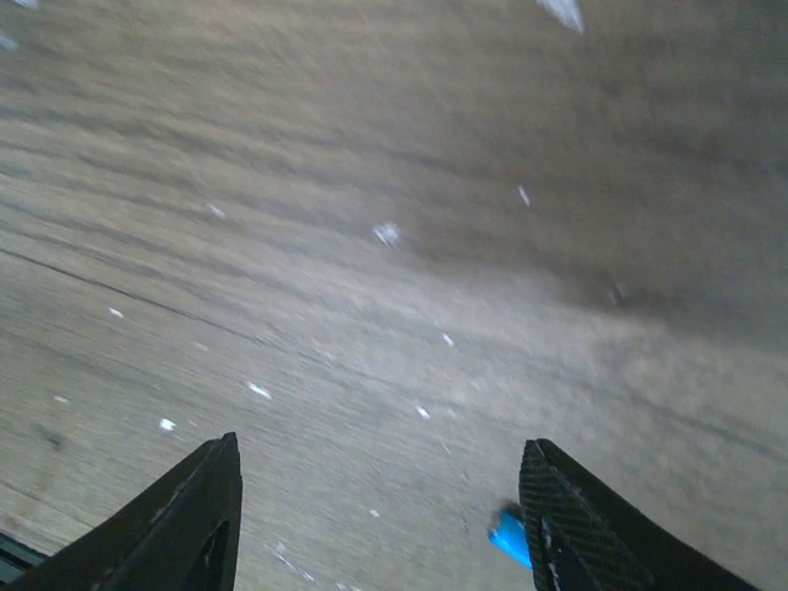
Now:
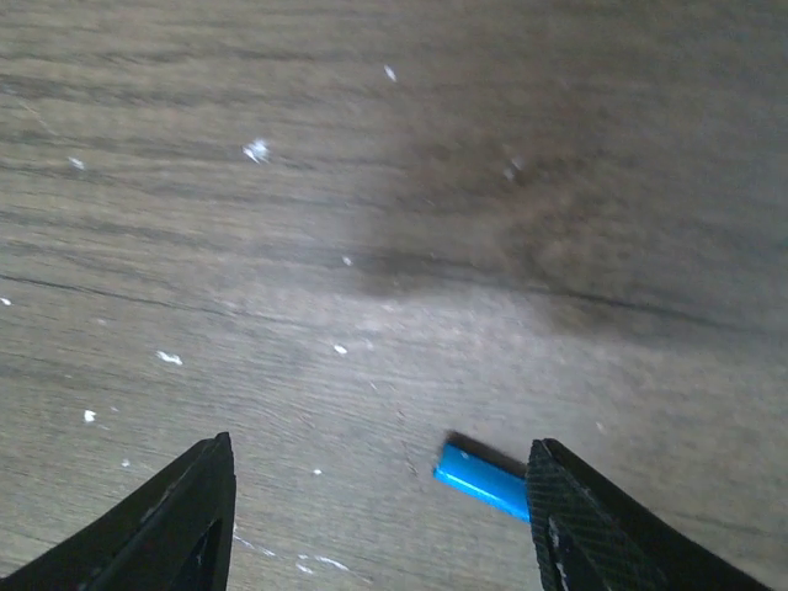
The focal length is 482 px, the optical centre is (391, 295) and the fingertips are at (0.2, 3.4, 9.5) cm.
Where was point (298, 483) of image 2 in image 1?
[353, 520]
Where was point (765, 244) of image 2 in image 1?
out of view
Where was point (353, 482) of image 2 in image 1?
[406, 528]
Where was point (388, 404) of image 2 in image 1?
[456, 466]
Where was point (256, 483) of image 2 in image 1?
[313, 513]
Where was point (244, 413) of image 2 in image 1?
[317, 449]
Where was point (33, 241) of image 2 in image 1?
[158, 268]
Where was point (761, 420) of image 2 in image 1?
out of view
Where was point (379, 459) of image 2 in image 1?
[435, 512]
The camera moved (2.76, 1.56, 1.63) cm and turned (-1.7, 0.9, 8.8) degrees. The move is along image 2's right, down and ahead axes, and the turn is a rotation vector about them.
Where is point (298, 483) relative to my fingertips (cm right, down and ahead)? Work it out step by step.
In image 1: (353, 520)
Lens distortion: small
With the camera's turn undone = (353, 520) rotated by (1.7, -0.9, -8.8) degrees = (379, 507)
Shift in x = 379 − 298 = 81 px
Pixels from centre = 379 − 391 = -12 px
Depth = (focal length × move right − pixels from centre × move ahead) / shift = (482 × 2.76 − (-12) × 1.63) / 81 = (1330.32 − (-19.56)) / 81 = 1349.88 / 81 = 16.7 cm
Right of the camera = (x − centre x) × depth / focal length = (298 − 391) × 16.7 / 482 = -3.2 cm
Down from the camera = (y − centre y) × depth / focal length = (483 − 295) × 16.7 / 482 = 6.5 cm
From the fingertips = (right, down, depth) − fingertips = (-3.2, 6.5, 16.7) − (0.2, 3.4, 9.5) = (-3.4, 3.1, 7.2) cm
Is that point where the fingertips would close? no
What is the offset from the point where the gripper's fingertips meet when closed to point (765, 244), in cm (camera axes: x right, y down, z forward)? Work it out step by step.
In image 1: out of view, so can't triangulate
Estimated depth ≈ 10.1 cm
Right of the camera = (x − centre x) × depth / focal length = (765 − 391) × 10.1 / 482 = 7.8 cm
Down from the camera = (y − centre y) × depth / focal length = (244 − 295) × 10.1 / 482 = -1.1 cm
From the fingertips = (right, down, depth) − fingertips = (7.8, -1.1, 10.1) − (0.2, 3.4, 9.5) = (7.6, -4.5, 0.6) cm
Is that point where the fingertips would close? no
